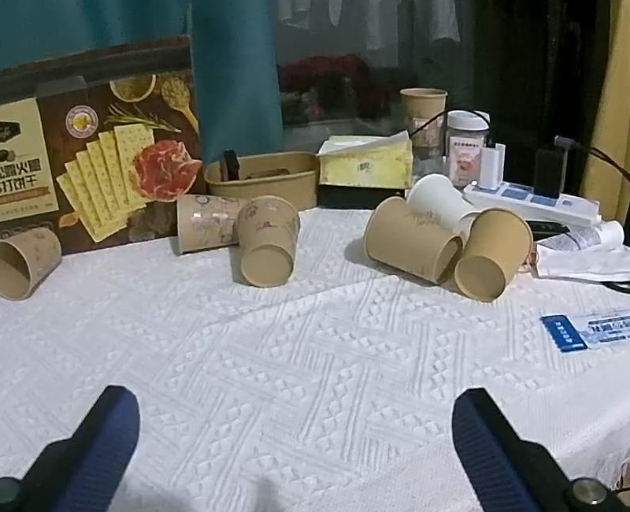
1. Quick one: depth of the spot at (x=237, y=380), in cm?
37.2 centimeters
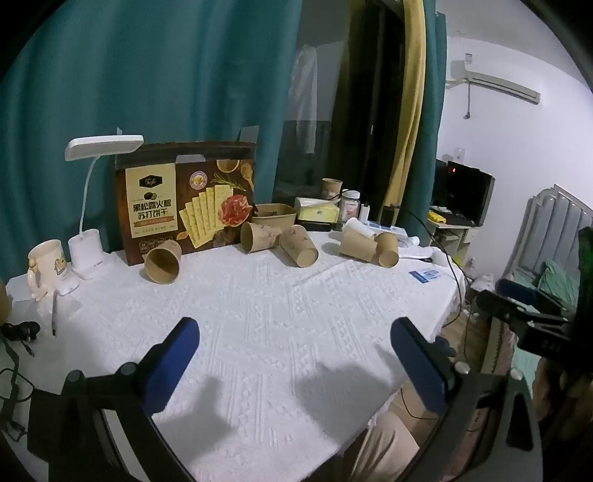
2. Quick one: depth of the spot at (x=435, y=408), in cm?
5.6 centimeters
